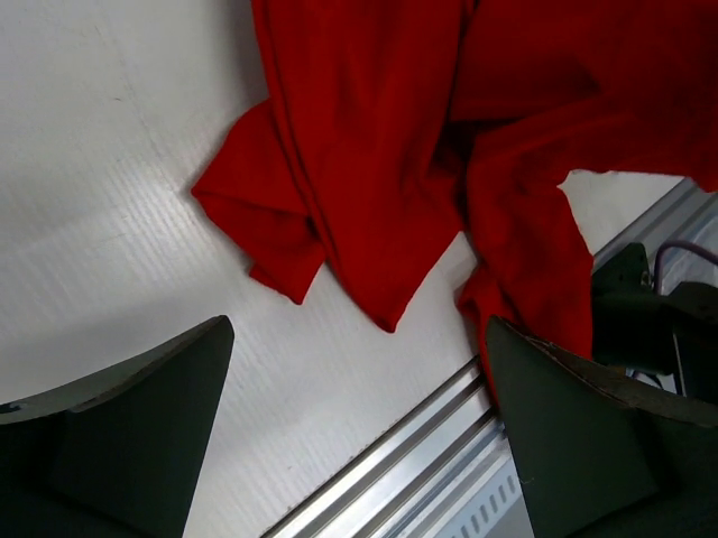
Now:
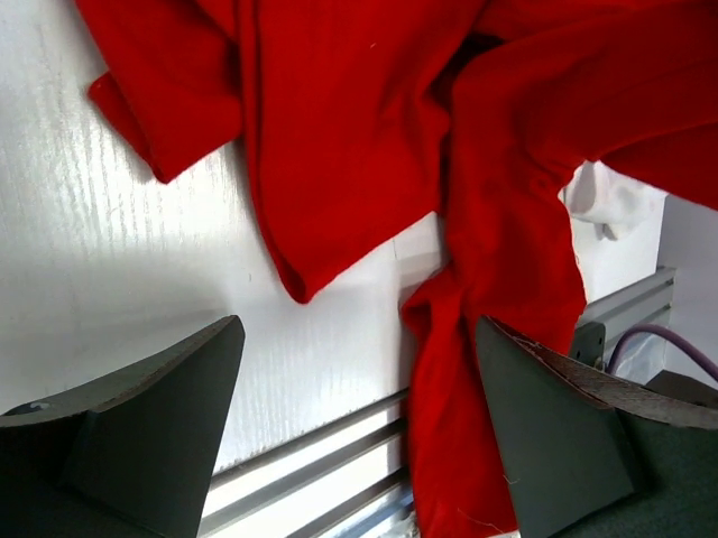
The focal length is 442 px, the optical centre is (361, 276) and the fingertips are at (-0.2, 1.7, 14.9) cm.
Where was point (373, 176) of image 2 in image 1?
[410, 234]
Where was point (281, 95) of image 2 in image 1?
[341, 229]
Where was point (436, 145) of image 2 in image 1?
[447, 194]
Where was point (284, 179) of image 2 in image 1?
[358, 268]
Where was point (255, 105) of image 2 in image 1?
[328, 238]
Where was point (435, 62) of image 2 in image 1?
[428, 152]
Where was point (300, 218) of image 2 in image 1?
[374, 285]
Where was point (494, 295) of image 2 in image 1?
[520, 275]
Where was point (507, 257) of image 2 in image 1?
[523, 245]
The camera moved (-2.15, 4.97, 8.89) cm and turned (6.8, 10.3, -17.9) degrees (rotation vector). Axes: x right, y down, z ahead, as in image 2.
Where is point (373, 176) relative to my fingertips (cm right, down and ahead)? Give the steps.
Match in image 1: (410, 234)
Lens distortion: small
Corrected for the turn = (410, 234) rotated by (-6.8, -10.3, 17.9) degrees = (334, 291)
Disparity in y = 291 − 176 = 115 px
Pixels from centre = 291 − 276 = 15 px
Depth = (focal length × move down − pixels from centre × move ahead) / disparity = (442 × 4.97 − 15 × 8.89) / 115 = (2196.74 − 133.35) / 115 = 2063.39 / 115 = 17.9 cm
Right of the camera = (x − centre x) × depth / focal length = (373 − 361) × 17.9 / 442 = 0.5 cm
Down from the camera = (y − centre y) × depth / focal length = (176 − 276) × 17.9 / 442 = -4.0 cm
Offset = (right, down, depth) − fingertips = (0.5, -4.0, 17.9) − (-0.2, 1.7, 14.9) = (0.7, -5.7, 3.0) cm
If I closed now, would that point be between the fingertips? no
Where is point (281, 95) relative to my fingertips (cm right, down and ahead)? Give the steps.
Match in image 1: (341, 229)
Lens distortion: small
Corrected for the turn = (341, 229) rotated by (-6.8, -10.3, 17.9) degrees = (269, 264)
Disparity in y = 264 − 95 = 169 px
Pixels from centre = 264 − 276 = -12 px
Depth = (focal length × move down − pixels from centre × move ahead) / disparity = (442 × 4.97 − (-12) × 8.89) / 169 = (2196.74 − (-106.68)) / 169 = 2303.42 / 169 = 13.6 cm
Right of the camera = (x − centre x) × depth / focal length = (281 − 361) × 13.6 / 442 = -2.5 cm
Down from the camera = (y − centre y) × depth / focal length = (95 − 276) × 13.6 / 442 = -5.6 cm
Offset = (right, down, depth) − fingertips = (-2.5, -5.6, 13.6) − (-0.2, 1.7, 14.9) = (-2.3, -7.3, -1.3) cm
If I closed now, would that point be between the fingertips? no
